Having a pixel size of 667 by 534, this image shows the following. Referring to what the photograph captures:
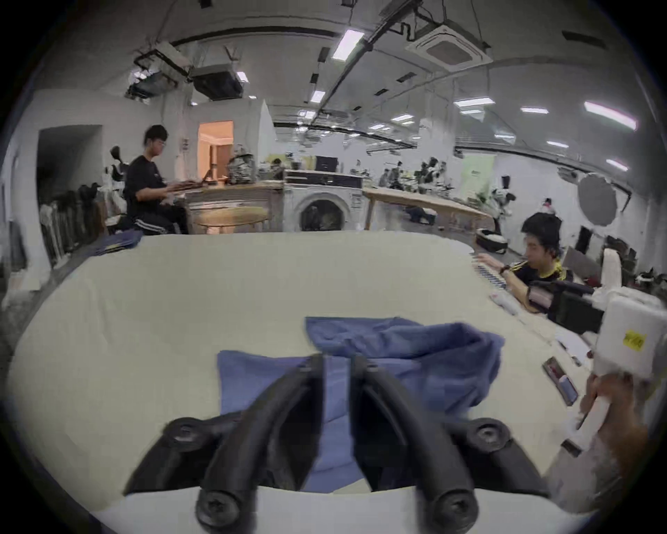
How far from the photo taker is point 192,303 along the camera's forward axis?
1.329ft

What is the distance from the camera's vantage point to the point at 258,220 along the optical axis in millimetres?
1528

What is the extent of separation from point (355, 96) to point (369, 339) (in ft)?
31.21

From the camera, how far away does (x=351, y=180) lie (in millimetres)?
1382

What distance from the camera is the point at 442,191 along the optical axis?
382.7 cm

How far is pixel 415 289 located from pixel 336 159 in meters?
8.06

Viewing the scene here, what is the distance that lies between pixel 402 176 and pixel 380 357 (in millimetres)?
6929

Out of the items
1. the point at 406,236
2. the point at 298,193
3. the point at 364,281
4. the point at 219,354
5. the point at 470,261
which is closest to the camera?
the point at 219,354

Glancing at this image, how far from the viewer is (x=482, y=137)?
19.647 feet

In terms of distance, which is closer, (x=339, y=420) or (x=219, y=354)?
(x=339, y=420)

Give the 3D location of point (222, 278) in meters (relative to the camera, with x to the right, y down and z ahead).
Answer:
(-0.324, 0.032, 0.521)

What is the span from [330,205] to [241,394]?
54.29 inches

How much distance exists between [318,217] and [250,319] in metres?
1.20

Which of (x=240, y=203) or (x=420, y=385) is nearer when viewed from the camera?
(x=420, y=385)

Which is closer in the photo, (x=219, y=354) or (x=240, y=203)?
(x=219, y=354)

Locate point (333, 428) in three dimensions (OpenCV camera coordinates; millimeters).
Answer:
(-1, 228, 221)

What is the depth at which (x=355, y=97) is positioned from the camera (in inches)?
250.15

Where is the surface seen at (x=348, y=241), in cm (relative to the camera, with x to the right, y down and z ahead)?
(6.7, -12.0, 89.9)

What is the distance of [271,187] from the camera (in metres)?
1.33

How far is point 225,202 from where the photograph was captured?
138.3cm

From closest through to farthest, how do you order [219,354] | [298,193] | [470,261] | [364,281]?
[219,354] < [364,281] < [470,261] < [298,193]

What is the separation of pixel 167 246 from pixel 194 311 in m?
0.51

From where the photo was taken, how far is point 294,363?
0.32 m
